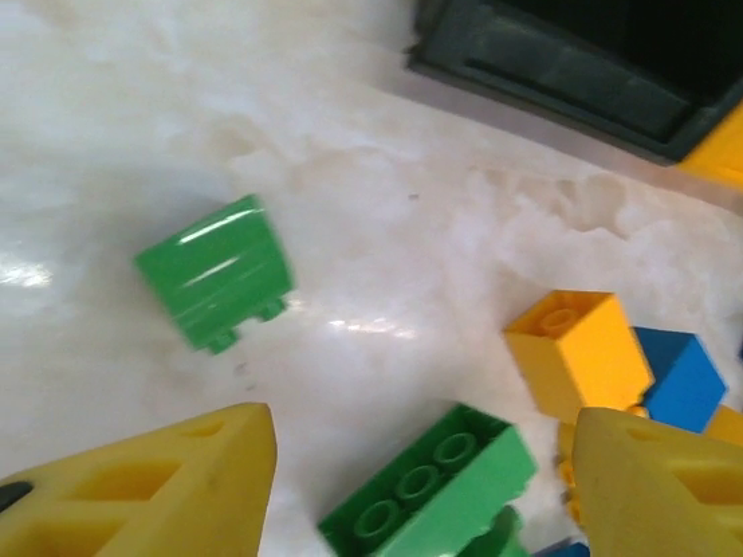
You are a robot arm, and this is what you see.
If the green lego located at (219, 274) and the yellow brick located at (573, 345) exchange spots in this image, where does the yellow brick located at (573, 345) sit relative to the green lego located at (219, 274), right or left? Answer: left
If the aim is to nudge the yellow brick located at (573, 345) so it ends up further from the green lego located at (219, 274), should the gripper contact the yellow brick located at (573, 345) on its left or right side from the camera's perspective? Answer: left
